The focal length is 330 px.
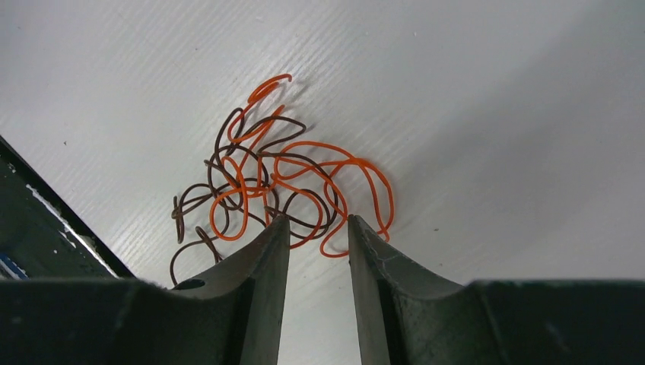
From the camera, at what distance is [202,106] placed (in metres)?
0.18

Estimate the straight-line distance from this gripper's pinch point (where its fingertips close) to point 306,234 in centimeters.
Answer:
4.3

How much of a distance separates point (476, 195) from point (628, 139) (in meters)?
0.07

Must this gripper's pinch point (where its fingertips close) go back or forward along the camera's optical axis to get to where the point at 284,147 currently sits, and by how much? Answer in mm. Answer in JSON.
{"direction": "forward", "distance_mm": 31}

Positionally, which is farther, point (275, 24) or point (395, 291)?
point (275, 24)

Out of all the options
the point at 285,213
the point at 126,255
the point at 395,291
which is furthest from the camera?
the point at 126,255

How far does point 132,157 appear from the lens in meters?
0.20

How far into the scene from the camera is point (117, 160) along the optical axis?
7.97 inches

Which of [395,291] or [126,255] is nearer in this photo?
[395,291]

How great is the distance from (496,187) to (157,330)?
0.558 feet

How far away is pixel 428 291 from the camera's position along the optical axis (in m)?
0.07

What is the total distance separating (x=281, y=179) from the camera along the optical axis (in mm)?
184

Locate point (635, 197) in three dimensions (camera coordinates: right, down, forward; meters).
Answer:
(0.151, 0.007, 0.156)

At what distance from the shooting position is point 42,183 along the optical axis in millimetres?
217

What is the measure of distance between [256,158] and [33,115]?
15.1 cm

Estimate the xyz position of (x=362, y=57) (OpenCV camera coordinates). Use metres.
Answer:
(0.021, -0.063, 0.164)

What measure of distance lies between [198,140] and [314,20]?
0.301ft

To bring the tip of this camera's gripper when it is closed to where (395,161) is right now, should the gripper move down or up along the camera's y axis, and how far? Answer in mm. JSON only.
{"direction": "up", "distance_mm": 28}

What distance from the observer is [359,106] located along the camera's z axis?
169 millimetres

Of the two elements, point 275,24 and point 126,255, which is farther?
point 126,255

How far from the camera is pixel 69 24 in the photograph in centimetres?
18.7

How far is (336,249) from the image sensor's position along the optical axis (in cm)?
18.9

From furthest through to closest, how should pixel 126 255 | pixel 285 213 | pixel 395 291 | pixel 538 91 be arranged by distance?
pixel 126 255
pixel 285 213
pixel 538 91
pixel 395 291

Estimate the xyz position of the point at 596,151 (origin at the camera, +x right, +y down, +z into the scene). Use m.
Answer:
(0.131, -0.015, 0.155)

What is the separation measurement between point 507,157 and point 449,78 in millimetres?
49

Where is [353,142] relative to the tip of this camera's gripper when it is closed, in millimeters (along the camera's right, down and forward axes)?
(19, -38, 24)

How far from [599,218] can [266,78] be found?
0.18 m
